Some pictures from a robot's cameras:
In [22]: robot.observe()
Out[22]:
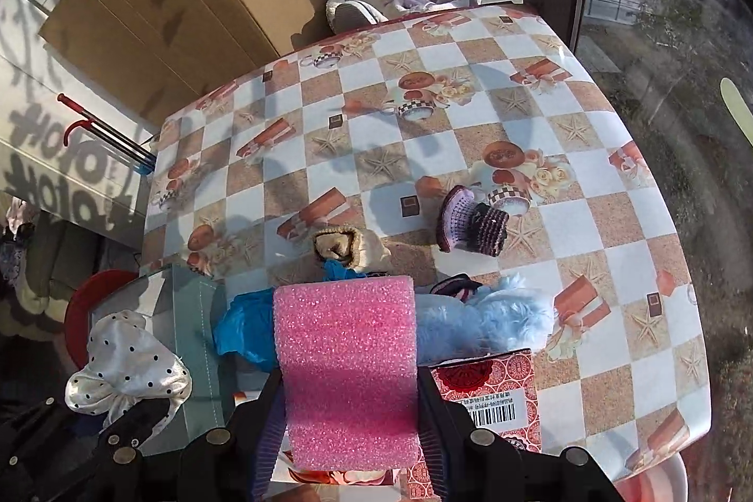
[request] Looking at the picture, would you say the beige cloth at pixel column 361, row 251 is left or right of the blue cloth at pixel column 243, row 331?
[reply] right
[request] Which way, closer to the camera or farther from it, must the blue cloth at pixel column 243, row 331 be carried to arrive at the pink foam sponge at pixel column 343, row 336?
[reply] closer
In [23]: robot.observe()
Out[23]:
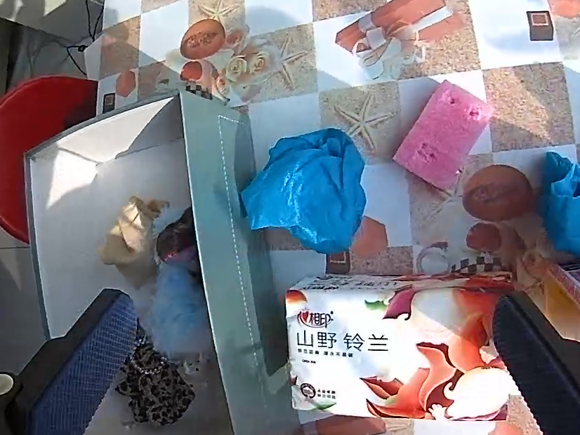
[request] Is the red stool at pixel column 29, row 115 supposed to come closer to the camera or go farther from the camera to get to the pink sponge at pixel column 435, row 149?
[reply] closer
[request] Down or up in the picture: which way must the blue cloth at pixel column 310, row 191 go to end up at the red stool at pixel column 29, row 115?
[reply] up
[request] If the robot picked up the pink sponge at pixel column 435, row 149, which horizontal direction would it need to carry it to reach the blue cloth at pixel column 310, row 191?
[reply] left
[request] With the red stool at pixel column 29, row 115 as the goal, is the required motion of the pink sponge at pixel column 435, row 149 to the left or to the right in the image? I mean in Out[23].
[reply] left
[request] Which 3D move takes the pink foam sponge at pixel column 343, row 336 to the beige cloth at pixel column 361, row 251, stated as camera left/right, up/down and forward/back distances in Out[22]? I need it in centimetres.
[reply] 1.1 right / 5.0 up / 18.3 forward
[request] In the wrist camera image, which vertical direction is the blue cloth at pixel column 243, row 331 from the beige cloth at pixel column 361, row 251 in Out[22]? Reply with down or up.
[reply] down
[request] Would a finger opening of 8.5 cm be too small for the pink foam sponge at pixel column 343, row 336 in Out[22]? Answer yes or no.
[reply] no
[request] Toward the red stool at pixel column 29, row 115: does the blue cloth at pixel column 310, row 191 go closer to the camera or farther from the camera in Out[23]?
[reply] farther
